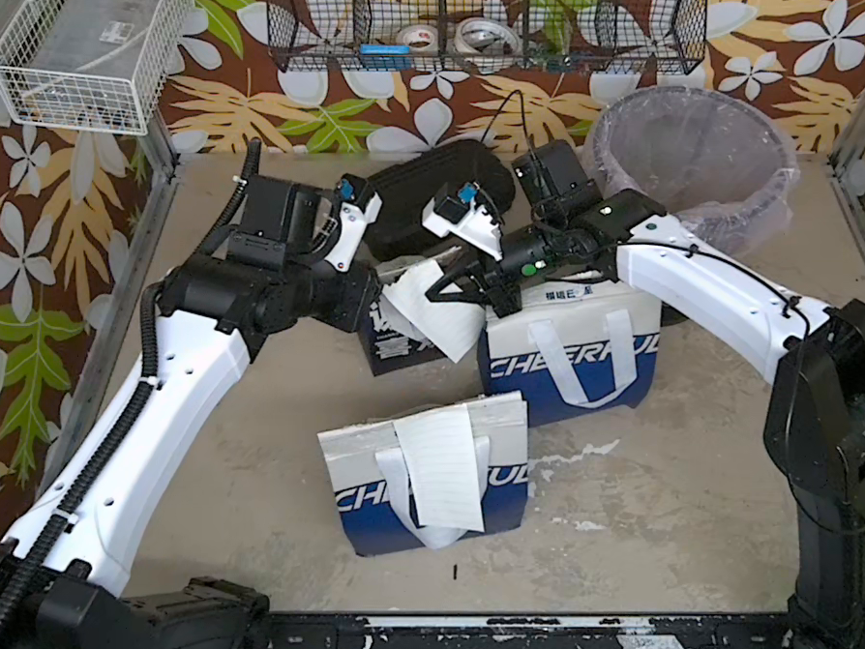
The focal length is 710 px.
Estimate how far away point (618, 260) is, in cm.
64.8
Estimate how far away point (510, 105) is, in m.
1.188
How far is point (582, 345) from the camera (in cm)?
79.1
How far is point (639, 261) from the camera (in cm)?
62.6
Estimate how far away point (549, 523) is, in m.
0.851
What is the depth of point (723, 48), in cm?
110.1
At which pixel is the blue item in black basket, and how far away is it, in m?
(374, 55), 0.910 m
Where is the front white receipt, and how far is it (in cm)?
(438, 449), 67.8 cm
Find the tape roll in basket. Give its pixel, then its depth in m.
(488, 42), 0.992 m
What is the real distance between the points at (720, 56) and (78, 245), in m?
0.999
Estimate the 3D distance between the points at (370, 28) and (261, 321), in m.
0.594
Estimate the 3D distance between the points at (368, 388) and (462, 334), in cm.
20.8
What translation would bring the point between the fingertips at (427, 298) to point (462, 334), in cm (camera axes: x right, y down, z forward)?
4.0, 4.3, 1.5
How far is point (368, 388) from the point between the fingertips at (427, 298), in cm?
22.1
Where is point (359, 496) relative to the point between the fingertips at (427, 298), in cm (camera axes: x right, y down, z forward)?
-6.1, 18.8, -10.2
